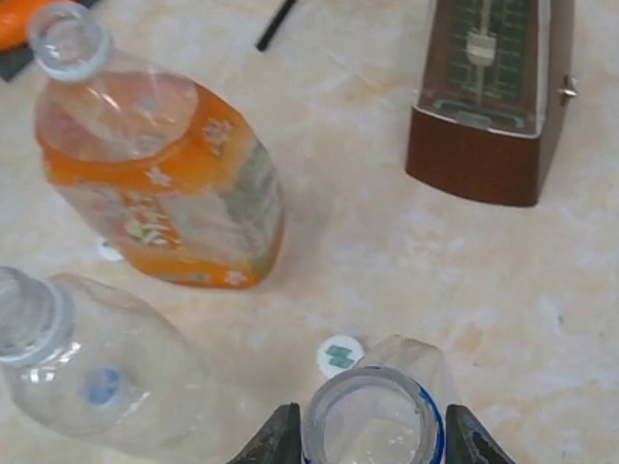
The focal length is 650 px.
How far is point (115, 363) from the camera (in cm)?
24.3
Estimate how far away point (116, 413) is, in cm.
25.1
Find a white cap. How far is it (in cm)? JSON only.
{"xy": [330, 354], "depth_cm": 39.7}
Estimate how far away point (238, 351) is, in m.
0.414
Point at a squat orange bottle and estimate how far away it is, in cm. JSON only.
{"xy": [157, 161], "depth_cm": 29.7}
